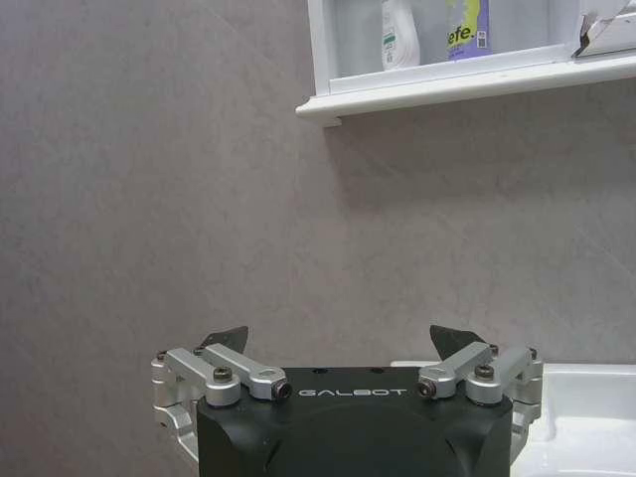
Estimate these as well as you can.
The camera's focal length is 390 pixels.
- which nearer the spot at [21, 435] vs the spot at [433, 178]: the spot at [433, 178]
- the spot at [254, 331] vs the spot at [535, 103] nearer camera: the spot at [535, 103]
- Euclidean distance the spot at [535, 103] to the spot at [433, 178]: 15.8 cm
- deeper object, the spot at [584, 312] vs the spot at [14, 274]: the spot at [14, 274]
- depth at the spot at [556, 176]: 51.9 cm
